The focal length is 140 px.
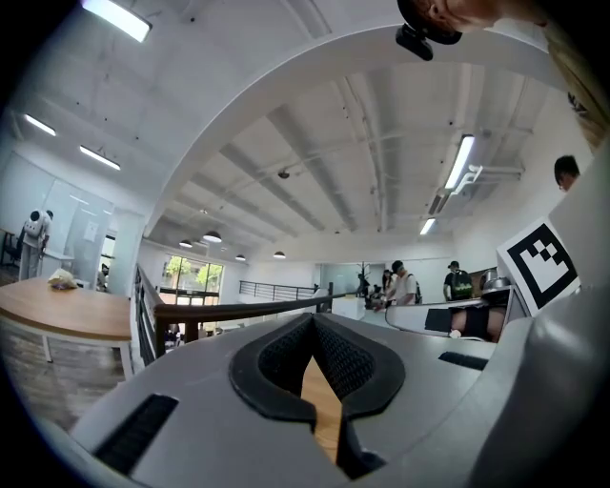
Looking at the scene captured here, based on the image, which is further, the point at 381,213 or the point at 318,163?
the point at 381,213

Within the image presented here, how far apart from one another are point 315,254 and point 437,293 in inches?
193.98

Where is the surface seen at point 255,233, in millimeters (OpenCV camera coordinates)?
(-2291, -399, 6087)

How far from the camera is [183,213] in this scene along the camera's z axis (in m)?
4.317

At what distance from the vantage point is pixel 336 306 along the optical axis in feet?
5.058

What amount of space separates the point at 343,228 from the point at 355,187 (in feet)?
8.664

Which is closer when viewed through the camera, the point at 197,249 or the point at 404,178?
the point at 404,178

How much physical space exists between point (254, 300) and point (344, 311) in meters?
6.095

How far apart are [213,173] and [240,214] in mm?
1934

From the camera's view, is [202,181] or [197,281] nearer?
[202,181]

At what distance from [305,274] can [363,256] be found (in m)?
2.563

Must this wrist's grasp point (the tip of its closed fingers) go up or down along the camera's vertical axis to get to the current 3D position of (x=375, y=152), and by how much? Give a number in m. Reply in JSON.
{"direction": "up", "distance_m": 1.622}

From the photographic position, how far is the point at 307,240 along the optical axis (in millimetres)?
6527

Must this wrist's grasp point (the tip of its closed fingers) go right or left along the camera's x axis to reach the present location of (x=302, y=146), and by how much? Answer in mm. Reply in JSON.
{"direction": "left", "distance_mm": 114}

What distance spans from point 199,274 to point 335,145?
286.58 inches

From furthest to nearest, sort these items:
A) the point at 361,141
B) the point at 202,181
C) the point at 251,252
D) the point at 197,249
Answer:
the point at 251,252 → the point at 197,249 → the point at 202,181 → the point at 361,141

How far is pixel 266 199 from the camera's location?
4.259 metres

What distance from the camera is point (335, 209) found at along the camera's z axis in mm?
4226

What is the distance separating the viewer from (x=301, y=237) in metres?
6.653

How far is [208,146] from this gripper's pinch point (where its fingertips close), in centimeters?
138.8

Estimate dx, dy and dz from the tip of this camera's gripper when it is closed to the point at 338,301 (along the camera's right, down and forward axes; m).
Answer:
(0.339, 0.614, 1.443)

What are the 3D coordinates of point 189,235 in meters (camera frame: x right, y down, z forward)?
(-5.076, -0.307, 5.124)

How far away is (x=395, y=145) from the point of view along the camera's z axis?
2.027 m

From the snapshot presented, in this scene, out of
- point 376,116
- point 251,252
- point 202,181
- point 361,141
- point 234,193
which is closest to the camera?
point 376,116

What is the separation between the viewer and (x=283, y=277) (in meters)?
6.410

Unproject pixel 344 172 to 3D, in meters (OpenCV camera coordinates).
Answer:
(0.818, -1.608, 3.011)

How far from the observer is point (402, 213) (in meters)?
4.117
